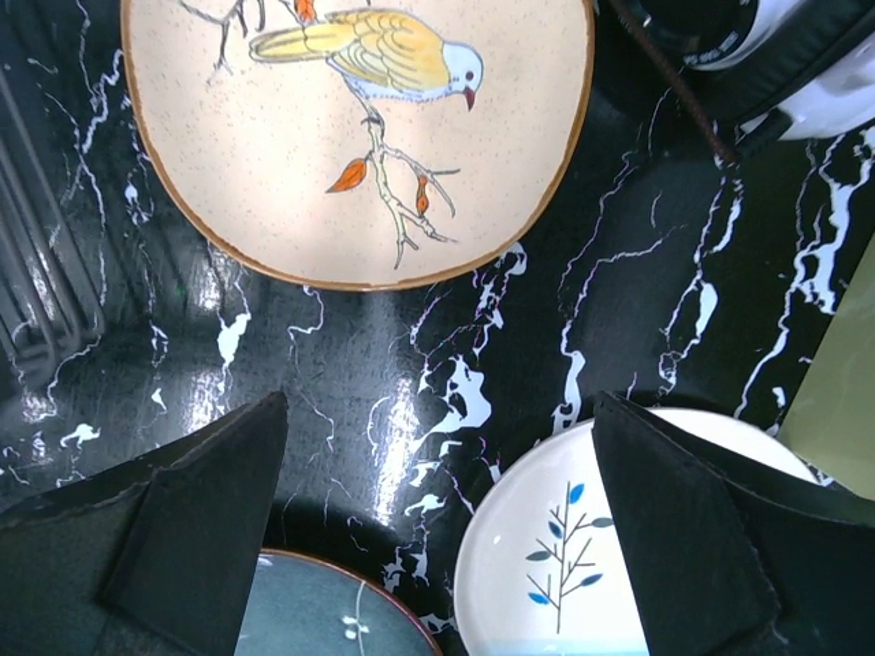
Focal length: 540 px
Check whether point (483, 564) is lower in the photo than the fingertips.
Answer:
Yes.
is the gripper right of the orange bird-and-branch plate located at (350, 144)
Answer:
Yes.
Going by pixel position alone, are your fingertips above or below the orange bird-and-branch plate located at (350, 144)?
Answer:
Below.
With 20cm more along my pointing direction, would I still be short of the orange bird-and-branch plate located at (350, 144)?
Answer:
No.
